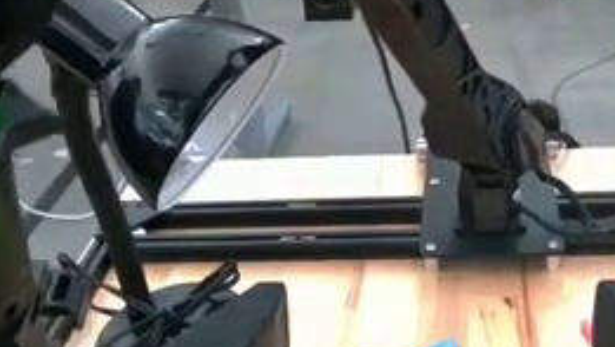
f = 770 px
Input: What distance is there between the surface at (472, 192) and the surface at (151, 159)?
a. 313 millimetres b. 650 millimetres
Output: a
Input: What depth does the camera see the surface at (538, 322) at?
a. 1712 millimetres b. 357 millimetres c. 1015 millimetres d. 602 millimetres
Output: d
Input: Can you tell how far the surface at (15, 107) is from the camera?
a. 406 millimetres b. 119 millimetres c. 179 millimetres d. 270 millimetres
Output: d
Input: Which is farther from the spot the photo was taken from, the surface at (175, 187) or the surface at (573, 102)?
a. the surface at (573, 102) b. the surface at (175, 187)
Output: a
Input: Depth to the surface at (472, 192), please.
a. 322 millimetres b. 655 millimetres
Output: b
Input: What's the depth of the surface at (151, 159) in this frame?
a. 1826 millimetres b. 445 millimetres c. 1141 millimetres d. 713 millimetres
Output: b
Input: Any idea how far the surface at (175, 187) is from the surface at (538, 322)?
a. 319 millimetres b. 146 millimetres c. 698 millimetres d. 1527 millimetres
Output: a
